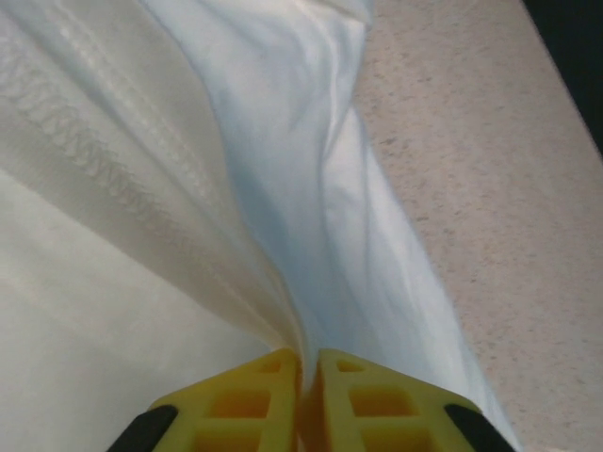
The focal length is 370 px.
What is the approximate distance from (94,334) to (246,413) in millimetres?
82

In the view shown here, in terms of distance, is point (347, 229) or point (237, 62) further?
point (347, 229)

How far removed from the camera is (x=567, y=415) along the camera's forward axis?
276mm

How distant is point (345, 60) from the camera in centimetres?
19.3

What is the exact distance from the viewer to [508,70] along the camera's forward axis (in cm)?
36.7

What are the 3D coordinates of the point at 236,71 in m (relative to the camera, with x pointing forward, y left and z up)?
(0.158, 0.029, 0.069)

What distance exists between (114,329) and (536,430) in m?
0.28

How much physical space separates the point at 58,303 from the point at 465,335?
8.79 inches

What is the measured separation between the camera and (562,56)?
0.43 m

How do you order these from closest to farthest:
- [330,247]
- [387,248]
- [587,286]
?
[330,247] < [387,248] < [587,286]

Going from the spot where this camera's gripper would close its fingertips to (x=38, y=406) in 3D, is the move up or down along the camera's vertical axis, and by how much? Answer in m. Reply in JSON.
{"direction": "down", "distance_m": 0.021}

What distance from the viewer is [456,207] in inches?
10.37

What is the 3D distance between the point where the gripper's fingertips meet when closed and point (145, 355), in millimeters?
73

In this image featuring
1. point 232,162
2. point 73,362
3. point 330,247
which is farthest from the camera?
point 330,247

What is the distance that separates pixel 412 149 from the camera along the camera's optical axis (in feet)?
0.83

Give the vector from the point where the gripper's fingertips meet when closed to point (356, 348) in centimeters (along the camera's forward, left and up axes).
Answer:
(7.9, -2.4, -2.1)

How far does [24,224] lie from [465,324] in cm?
24.0

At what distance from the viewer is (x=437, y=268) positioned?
9.30 inches

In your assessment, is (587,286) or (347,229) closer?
(347,229)

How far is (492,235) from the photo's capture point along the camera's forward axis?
0.28 meters

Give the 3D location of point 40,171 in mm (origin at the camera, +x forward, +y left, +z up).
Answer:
(121, 87, 19)

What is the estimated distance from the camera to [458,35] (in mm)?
328

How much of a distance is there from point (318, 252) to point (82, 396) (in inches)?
4.08

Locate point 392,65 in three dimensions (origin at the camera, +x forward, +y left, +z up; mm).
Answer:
(264, -64, 118)

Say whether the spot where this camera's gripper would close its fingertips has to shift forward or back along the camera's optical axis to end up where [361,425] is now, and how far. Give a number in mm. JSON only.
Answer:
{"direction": "back", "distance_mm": 35}

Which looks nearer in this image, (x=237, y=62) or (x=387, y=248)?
(x=237, y=62)

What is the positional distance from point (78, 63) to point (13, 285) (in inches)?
2.99
